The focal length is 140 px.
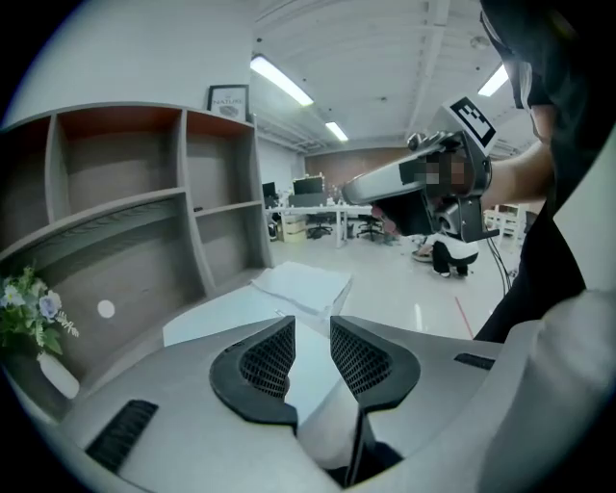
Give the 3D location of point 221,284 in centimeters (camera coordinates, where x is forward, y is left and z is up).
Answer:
(49.1, 34.2, -14.8)

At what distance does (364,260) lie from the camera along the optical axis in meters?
2.210

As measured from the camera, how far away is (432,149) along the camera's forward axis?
0.091m

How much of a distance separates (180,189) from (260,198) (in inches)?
10.66

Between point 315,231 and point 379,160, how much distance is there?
10.469ft

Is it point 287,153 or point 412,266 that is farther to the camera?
point 287,153

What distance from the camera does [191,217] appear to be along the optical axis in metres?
0.293

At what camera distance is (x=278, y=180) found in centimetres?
416.0

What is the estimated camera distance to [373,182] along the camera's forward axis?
11.8cm

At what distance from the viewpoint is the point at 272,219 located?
3.548 metres

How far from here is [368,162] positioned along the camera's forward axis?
13.687ft

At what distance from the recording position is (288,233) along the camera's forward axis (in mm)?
3185

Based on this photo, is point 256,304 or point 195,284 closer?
point 256,304

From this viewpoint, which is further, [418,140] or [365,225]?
[365,225]

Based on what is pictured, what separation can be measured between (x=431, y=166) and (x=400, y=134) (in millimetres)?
5331

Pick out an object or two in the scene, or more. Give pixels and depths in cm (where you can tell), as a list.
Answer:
- pale blue-grey folder (222, 314): 28.1 cm
- sheet (308, 377)

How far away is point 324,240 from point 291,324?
3163 mm

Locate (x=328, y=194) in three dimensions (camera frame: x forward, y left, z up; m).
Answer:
(2.568, -0.305, 0.928)
